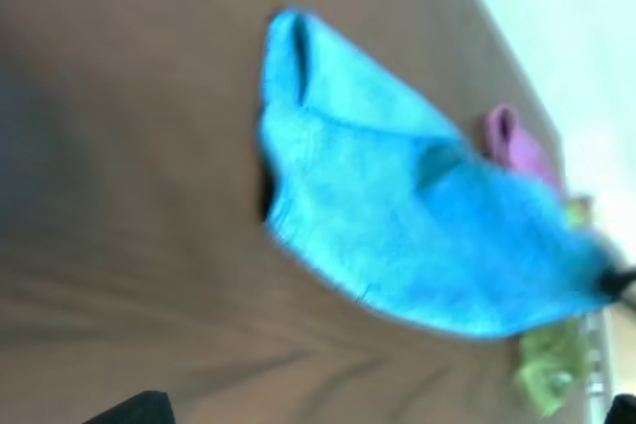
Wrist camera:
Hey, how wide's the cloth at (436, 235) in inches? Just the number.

9.8

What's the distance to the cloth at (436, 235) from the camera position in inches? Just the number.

14.6

